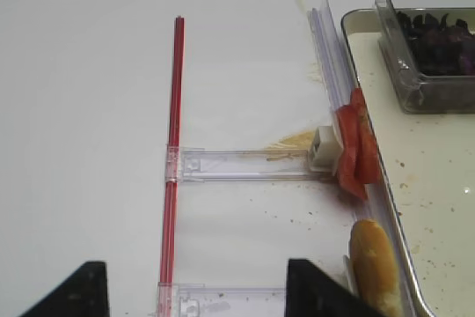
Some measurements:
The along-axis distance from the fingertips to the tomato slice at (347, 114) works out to 26.7 centimeters.
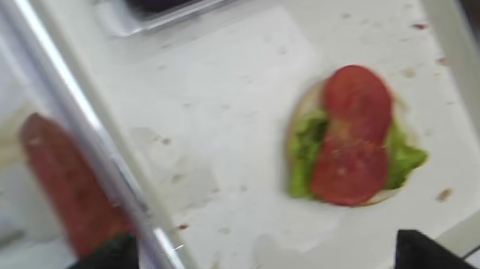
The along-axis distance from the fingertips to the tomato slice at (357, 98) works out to 16.2 centimeters.
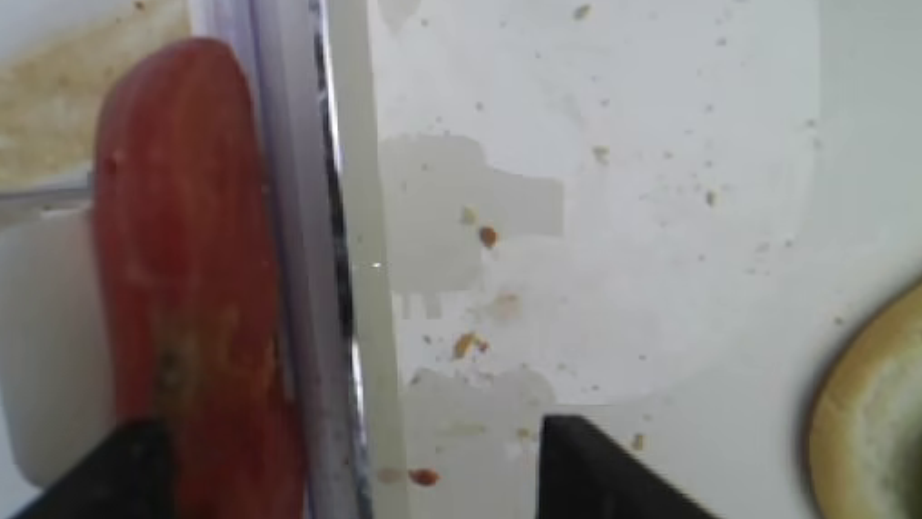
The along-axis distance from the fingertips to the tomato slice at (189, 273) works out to 1.7 centimeters.
